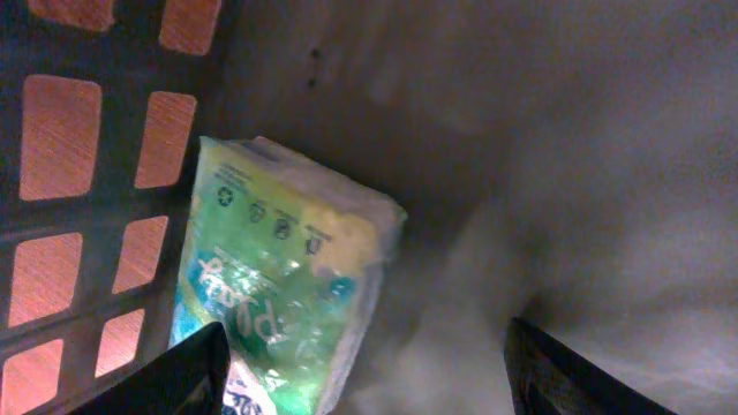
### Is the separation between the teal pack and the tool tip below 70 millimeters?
Yes

